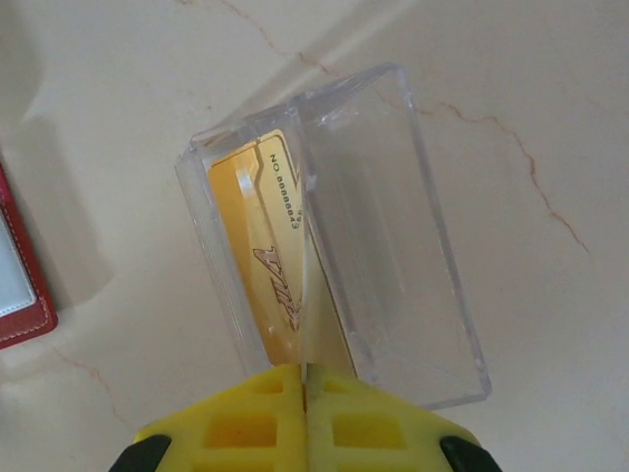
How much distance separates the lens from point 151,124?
0.586ft

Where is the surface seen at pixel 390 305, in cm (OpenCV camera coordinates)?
(3.3, 3.0, 19.1)

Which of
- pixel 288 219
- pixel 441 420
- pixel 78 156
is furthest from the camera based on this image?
pixel 78 156

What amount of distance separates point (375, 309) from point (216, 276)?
0.229 ft

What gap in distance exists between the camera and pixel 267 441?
2.83 inches

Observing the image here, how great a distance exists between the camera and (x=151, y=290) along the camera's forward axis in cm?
18.7

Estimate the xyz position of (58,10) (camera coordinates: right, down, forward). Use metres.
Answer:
(-0.104, -0.092, 0.172)

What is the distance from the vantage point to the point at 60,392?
0.624ft

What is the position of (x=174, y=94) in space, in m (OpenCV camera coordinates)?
(-0.058, -0.058, 0.178)

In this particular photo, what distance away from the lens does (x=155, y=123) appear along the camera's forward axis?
0.586 ft

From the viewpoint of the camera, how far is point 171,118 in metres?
0.179

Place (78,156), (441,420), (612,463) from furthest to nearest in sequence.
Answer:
(612,463) → (78,156) → (441,420)

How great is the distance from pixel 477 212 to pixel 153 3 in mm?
160

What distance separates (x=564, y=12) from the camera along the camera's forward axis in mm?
181

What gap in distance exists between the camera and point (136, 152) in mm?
180

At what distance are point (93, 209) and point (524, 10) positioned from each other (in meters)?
0.197

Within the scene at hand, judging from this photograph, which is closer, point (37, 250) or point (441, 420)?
point (441, 420)

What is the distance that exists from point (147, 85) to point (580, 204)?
19.0 centimetres

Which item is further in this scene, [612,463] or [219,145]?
[612,463]

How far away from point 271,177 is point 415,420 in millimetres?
88

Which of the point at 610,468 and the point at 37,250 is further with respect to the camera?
the point at 610,468

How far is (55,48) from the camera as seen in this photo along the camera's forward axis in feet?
0.569

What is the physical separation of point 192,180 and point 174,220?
19 millimetres
